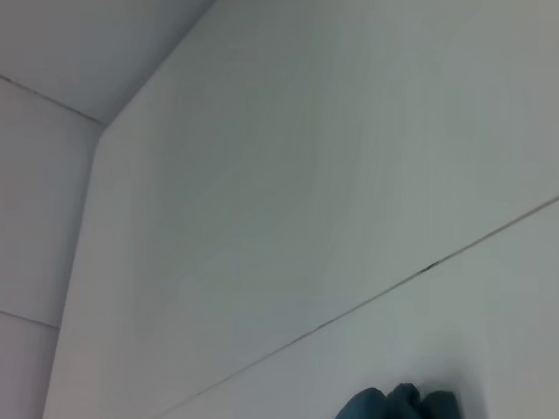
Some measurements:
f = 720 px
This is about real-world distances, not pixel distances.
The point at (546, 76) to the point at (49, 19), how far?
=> Best guess: 84.6 cm.
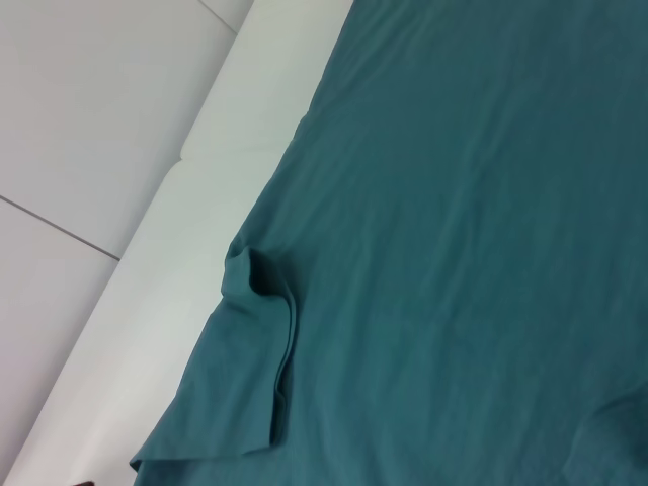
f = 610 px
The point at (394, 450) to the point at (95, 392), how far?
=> Best guess: 44.1 cm.
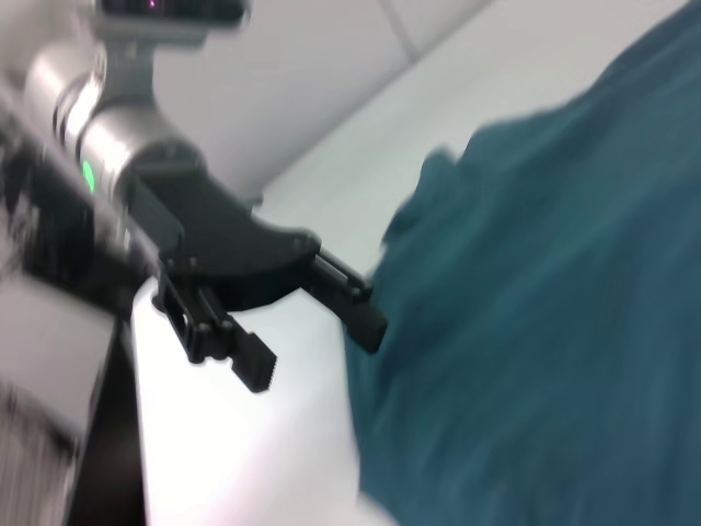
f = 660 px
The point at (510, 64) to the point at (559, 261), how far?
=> Best guess: 30.1 cm.
